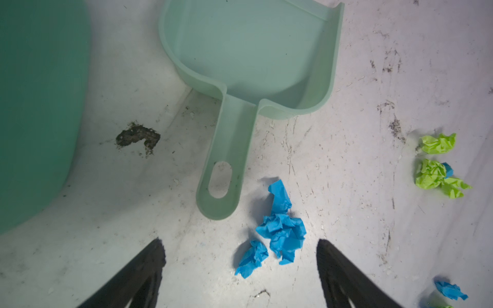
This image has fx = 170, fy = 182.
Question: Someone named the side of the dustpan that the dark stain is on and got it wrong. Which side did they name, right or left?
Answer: right

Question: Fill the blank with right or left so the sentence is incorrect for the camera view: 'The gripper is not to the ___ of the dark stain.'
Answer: right

